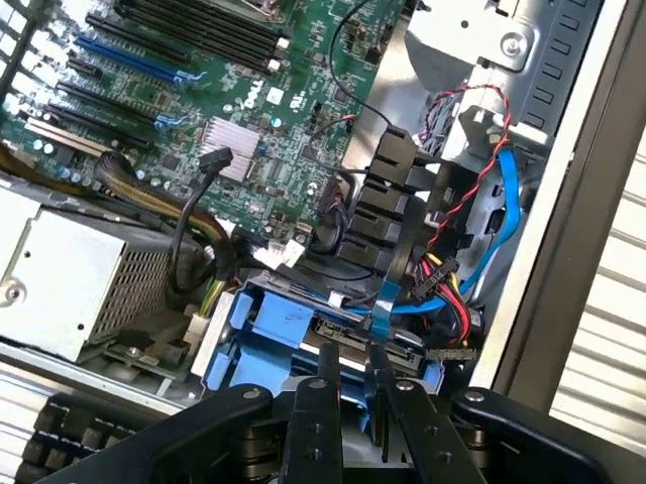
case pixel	(564, 243)
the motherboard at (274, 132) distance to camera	13.7 in
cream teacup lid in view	0
